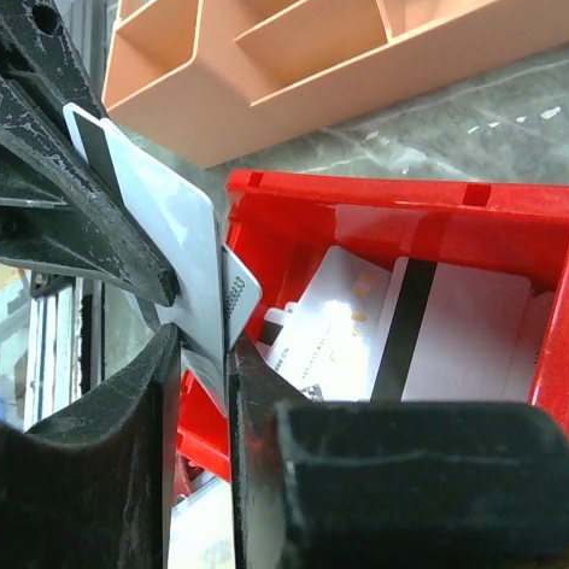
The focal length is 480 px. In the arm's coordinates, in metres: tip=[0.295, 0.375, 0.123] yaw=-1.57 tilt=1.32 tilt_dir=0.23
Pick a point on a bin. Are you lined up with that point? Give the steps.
Bin: pixel (538, 232)
Spot straight below the gripper: (215, 329)
Error right in the picture ≈ 0.085 m
Error up in the picture ≈ 0.021 m
Picture right, in the arm's axes = (cos(yaw), sin(yaw)) = (cos(-1.57), sin(-1.57)) = (0.001, -1.000)
Picture up, in the arm's axes = (-sin(yaw), cos(yaw)) = (1.000, 0.001)
Move = error right × picture right + error up × picture up = 0.085 × (0.001, -1.000) + 0.021 × (1.000, 0.001) = (0.021, -0.085) m
New position = tip + move = (0.295, 0.375) + (0.021, -0.085) = (0.316, 0.290) m
Distance to move = √(0.021² + (-0.085)²) = 0.088 m
Lined up (within 0.02 m)? 0.088 ≥ 0.02, so no
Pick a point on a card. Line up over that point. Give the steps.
Card: pixel (174, 212)
Spot straight below the gripper: (215, 329)
Error right in the picture ≈ 0.032 m (as if seen from straight overhead; perspective puts the point's pixel left of the landing spot)
Error up in the picture ≈ 0.011 m
Picture right, in the arm's axes = (cos(yaw), sin(yaw)) = (cos(-1.57), sin(-1.57)) = (0.001, -1.000)
Picture up, in the arm's axes = (-sin(yaw), cos(yaw)) = (1.000, 0.001)
Move = error right × picture right + error up × picture up = 0.032 × (0.001, -1.000) + 0.011 × (1.000, 0.001) = (0.011, -0.032) m
New position = tip + move = (0.295, 0.375) + (0.011, -0.032) = (0.306, 0.343) m
Distance to move = √(0.011² + (-0.032)²) = 0.034 m
Lined up to begin with (within 0.02 m)? 0.034 ≥ 0.02, so no
